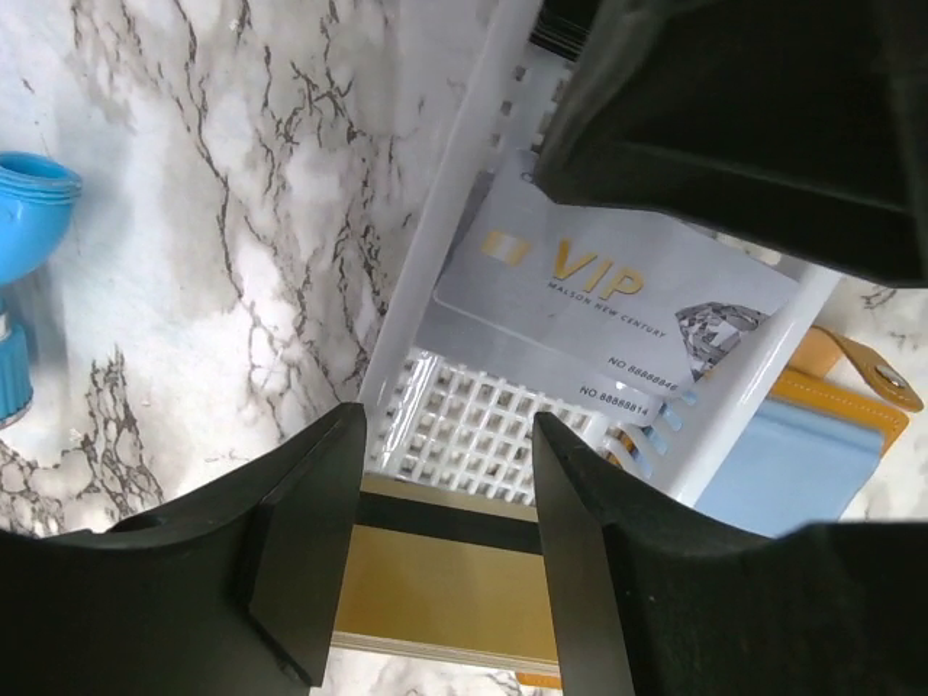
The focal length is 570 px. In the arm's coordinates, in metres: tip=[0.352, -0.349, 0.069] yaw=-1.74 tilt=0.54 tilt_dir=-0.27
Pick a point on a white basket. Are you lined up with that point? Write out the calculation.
White basket: pixel (450, 424)
Going straight down, the gripper lands at: (440, 365)
Gap right in the image ≈ 0.003 m
Gap up in the image ≈ -0.023 m
Image right, in the arm's axes = (cos(yaw), sin(yaw)) = (cos(-1.74), sin(-1.74)) = (-0.168, -0.986)
Image up, in the arm's axes = (-sin(yaw), cos(yaw)) = (0.986, -0.168)
Move = gap right * image right + gap up * image up = 0.003 * (-0.168, -0.986) + (-0.023) * (0.986, -0.168) = (-0.023, 0.001) m
Goal = tip + move = (0.352, -0.349) + (-0.023, 0.001) = (0.329, -0.348) m
Distance to move = sqrt((-0.023)^2 + 0.001^2) = 0.023 m
Lined up (within 0.02 m)? 0.023 >= 0.02, so no
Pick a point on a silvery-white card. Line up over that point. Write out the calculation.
Silvery-white card: pixel (632, 293)
Going straight down, the gripper lands at: (440, 365)
Gap right in the image ≈ 0.055 m
Gap up in the image ≈ 0.031 m
Image right, in the arm's axes = (cos(yaw), sin(yaw)) = (cos(-1.74), sin(-1.74)) = (-0.168, -0.986)
Image up, in the arm's axes = (-sin(yaw), cos(yaw)) = (0.986, -0.168)
Move = gap right * image right + gap up * image up = 0.055 * (-0.168, -0.986) + 0.031 * (0.986, -0.168) = (0.021, -0.059) m
Goal = tip + move = (0.352, -0.349) + (0.021, -0.059) = (0.373, -0.408) m
Distance to move = sqrt(0.021^2 + (-0.059)^2) = 0.063 m
Lined up before the move (within 0.02 m)? 0.063 >= 0.02, so no
